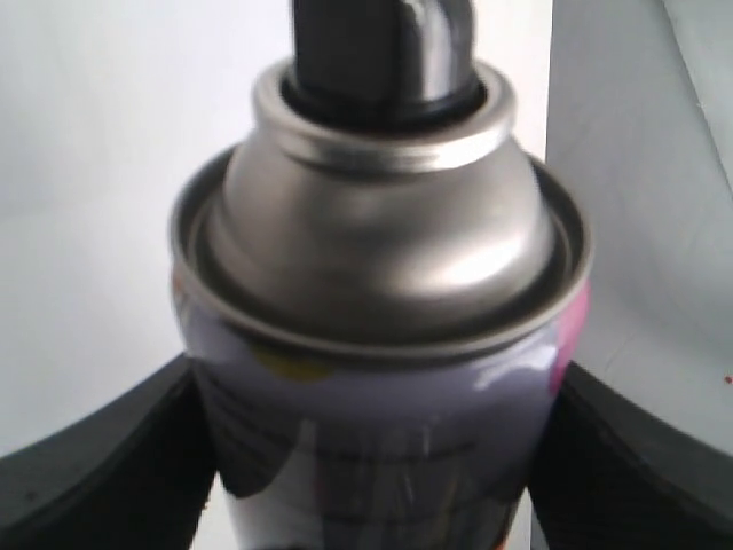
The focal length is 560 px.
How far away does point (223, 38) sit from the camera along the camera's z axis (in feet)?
0.70

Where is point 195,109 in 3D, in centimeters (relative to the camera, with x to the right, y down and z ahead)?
(-6.3, -5.2, 20.9)

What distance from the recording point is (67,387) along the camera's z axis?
0.19 metres

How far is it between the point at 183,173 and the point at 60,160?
0.144 feet

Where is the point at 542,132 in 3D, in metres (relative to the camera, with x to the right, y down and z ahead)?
(0.145, -0.098, 0.465)

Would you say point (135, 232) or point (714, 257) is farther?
point (714, 257)

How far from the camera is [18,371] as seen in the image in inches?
6.93

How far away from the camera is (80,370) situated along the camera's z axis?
19.2cm

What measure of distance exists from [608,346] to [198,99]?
2.504ft

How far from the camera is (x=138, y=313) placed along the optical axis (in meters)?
0.20

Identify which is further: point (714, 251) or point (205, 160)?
point (714, 251)

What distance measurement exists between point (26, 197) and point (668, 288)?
75.6 cm

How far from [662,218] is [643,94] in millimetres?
155

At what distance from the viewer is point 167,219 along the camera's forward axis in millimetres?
206

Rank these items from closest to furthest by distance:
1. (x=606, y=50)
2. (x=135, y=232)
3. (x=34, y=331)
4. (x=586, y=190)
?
(x=34, y=331) → (x=135, y=232) → (x=606, y=50) → (x=586, y=190)

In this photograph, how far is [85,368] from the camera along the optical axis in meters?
0.19

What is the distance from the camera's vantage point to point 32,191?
170 millimetres

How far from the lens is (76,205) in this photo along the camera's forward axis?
181mm

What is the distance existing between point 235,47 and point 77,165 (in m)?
0.08

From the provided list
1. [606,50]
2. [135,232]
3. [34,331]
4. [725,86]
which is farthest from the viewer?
[606,50]

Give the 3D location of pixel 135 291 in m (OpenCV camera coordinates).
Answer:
(-0.082, 0.014, 0.202)

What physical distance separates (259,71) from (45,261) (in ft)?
0.36

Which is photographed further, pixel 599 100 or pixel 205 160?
pixel 599 100
